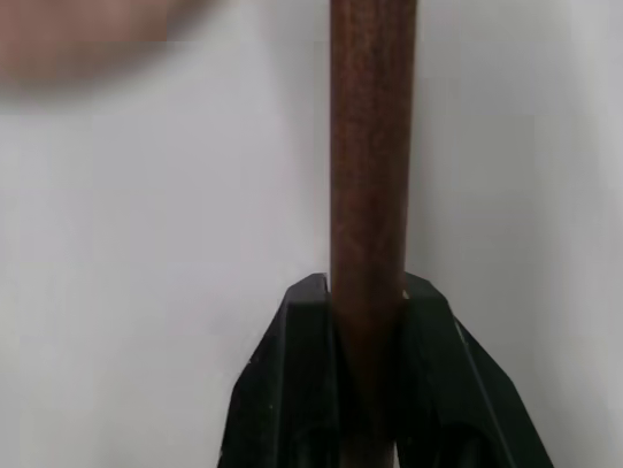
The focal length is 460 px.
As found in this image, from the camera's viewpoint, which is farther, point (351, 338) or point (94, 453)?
point (94, 453)

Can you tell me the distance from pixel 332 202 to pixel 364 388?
0.100ft

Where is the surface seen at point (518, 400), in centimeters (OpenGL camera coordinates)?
(2.9, -2.3, -6.2)

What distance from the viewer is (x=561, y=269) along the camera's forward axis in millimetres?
151

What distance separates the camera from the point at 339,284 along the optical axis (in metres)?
0.072

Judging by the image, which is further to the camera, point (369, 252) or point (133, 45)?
point (133, 45)

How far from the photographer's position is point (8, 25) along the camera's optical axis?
14.3 cm

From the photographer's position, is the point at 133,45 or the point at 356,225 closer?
the point at 356,225

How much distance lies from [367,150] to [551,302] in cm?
11.4

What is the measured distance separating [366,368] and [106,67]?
129 millimetres

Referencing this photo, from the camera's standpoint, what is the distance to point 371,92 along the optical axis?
2.57 inches

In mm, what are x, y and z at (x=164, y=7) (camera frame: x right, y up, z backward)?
(-47, 73, -146)

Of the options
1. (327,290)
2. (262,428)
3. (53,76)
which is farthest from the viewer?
(53,76)

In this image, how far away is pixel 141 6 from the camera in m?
0.146

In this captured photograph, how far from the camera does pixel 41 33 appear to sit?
0.143 meters

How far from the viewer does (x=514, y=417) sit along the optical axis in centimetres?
6.1

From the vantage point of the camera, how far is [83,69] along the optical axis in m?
0.145

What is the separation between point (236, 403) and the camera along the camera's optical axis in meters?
0.063

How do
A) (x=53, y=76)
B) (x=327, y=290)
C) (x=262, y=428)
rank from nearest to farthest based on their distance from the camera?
(x=262, y=428), (x=327, y=290), (x=53, y=76)

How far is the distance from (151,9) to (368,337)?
13.0cm

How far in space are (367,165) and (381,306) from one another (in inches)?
0.87

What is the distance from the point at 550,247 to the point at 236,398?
0.417 ft

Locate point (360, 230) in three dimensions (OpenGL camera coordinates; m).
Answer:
(0.007, 0.001, -0.069)
